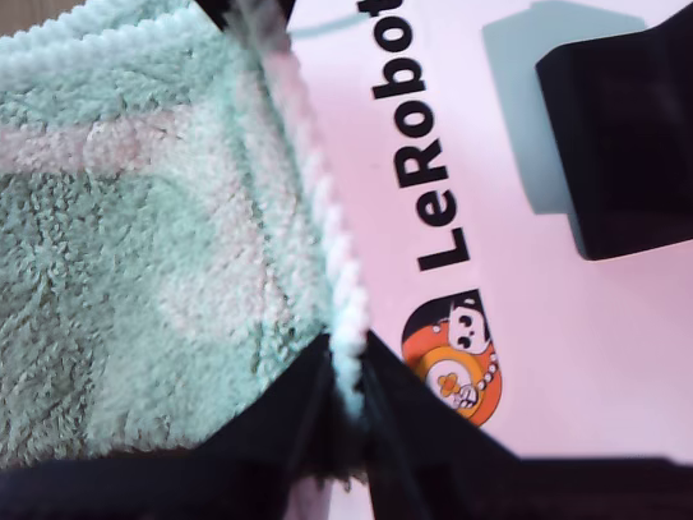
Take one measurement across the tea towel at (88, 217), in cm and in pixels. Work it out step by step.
Physical size ≈ 14.2 cm
Edges: (52, 19), (131, 449)
Size in pixels = sqrt((131 - 52)^2 + (449 - 19)^2) = 437 px
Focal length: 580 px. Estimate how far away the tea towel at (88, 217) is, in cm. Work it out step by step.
Distance = focal length * physical size / size in pixels = 580 * 14.2 / 437 = 18.8 cm
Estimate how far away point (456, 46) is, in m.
0.229
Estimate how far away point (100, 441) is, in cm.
17.8
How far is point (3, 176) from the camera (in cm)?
18.7
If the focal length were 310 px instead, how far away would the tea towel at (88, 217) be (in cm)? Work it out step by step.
Distance = focal length * physical size / size in pixels = 310 * 14.2 / 437 = 10.1 cm
